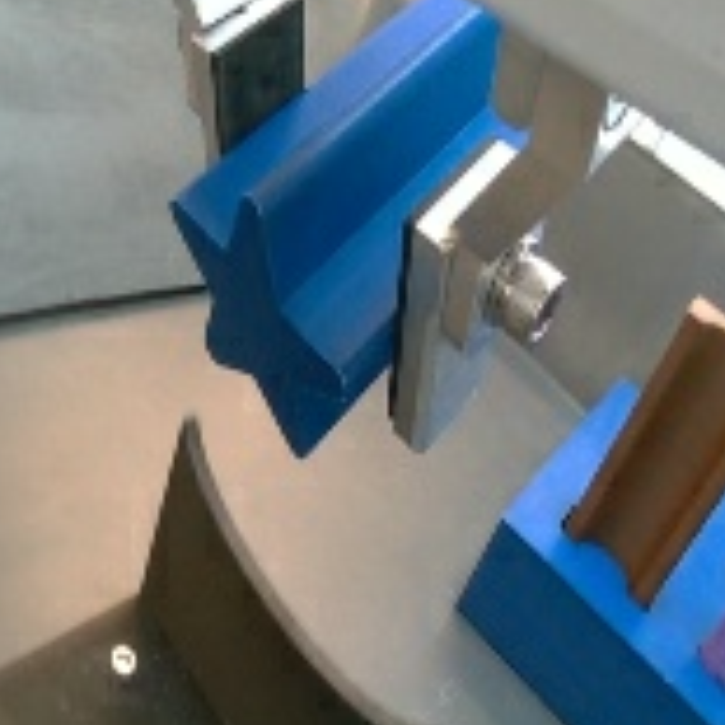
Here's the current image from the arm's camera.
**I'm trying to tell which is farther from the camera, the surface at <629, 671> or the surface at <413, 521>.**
The surface at <413, 521>.

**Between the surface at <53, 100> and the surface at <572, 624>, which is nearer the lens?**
The surface at <572, 624>.

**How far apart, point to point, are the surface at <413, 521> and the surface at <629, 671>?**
Approximately 12.7 cm.

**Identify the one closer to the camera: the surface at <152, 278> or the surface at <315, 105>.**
The surface at <315, 105>.

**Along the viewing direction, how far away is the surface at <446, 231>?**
Approximately 11.6 cm.

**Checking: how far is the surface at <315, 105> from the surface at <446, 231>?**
Approximately 4.8 cm.

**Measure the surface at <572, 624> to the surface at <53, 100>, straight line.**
Approximately 34.4 cm.

